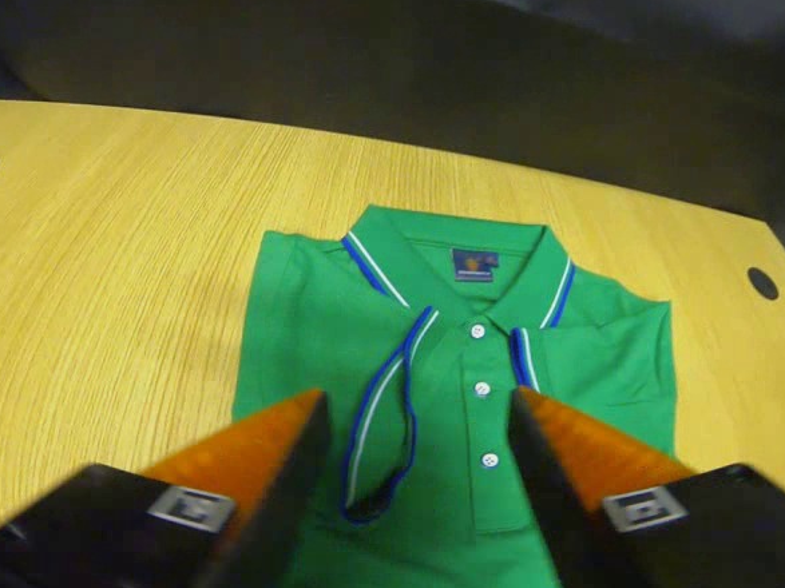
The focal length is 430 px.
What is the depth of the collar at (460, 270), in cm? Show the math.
True span ≈ 15.3 cm
Edge pixels: (356, 258), (570, 283)
Apparent span = √((570 - 356)² + (283 - 258)²) = 215 px
Distance from the camera = focal length · true span / apparent span = 430 · 15.3 / 215 = 30.6 cm
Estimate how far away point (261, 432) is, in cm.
11.0
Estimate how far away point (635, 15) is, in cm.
25.8
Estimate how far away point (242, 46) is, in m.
0.296
